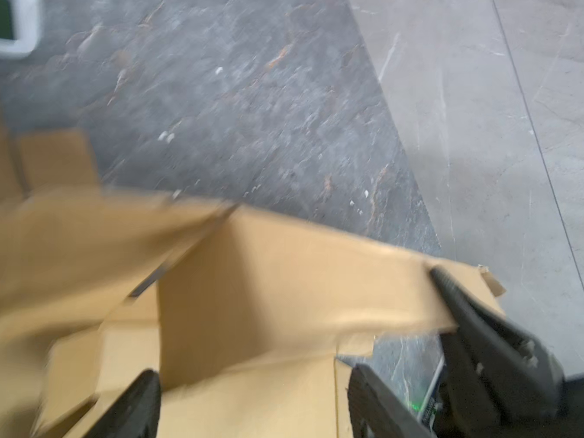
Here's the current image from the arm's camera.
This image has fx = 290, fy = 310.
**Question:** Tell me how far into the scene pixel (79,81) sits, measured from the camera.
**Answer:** About 8.6in.

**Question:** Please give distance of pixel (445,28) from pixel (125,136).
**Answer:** Roughly 22.6in in a straight line.

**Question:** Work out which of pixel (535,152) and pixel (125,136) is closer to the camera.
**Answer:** It's pixel (125,136).

